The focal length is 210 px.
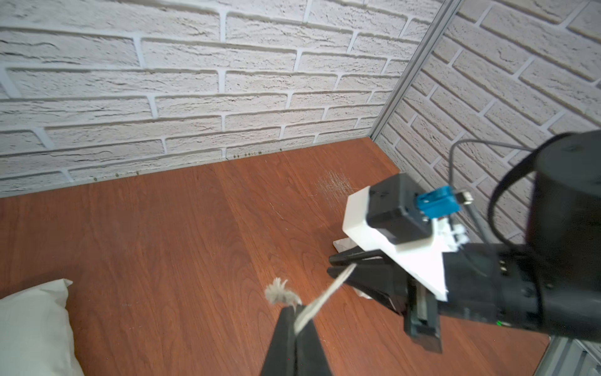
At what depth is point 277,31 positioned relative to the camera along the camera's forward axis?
1.358 ft

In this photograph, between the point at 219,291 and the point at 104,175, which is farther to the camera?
the point at 104,175

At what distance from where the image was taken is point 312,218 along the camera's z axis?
520 millimetres

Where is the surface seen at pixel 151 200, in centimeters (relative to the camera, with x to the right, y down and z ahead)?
(-30.6, 1.3, 44.8)

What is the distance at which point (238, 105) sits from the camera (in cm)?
48.9

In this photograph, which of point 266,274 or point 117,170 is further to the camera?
point 117,170

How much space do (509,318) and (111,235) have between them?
1.812ft

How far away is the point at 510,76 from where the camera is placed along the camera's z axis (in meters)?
0.498

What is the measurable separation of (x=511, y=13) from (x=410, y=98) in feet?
0.859

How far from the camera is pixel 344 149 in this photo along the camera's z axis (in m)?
0.724

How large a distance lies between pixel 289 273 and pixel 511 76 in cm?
66.7

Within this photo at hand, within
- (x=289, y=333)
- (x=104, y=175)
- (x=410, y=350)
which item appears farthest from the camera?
(x=104, y=175)

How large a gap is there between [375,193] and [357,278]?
0.355 feet

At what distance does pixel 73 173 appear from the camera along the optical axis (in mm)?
426

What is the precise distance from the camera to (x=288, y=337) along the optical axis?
2.84 inches

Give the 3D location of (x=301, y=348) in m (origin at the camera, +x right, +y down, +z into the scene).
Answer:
(0.002, 0.046, 0.067)

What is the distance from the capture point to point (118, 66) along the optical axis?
1.127 feet
